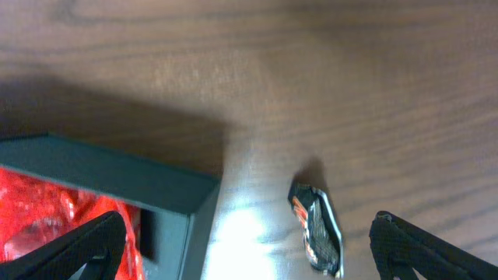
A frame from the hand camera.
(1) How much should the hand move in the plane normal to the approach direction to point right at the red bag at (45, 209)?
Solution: 6.2 inches left / 2.4 inches down
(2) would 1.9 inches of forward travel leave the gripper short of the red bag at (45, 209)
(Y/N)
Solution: Y
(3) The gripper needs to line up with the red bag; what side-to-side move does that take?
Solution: 6.2 inches left
